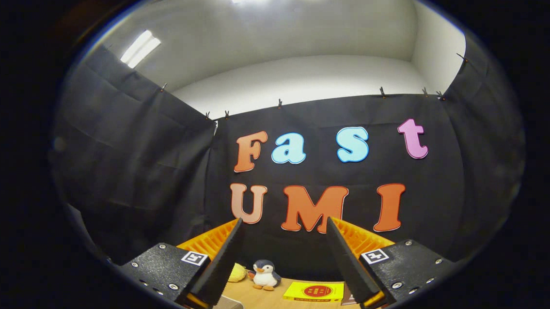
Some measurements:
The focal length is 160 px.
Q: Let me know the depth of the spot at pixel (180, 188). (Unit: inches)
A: 41.5 in
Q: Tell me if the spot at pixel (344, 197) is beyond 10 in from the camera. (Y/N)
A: Y
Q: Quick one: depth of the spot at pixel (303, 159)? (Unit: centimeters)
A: 93.7 cm
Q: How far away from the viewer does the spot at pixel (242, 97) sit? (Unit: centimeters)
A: 185.4 cm
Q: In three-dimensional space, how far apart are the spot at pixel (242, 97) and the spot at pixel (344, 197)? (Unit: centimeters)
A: 173.0 cm
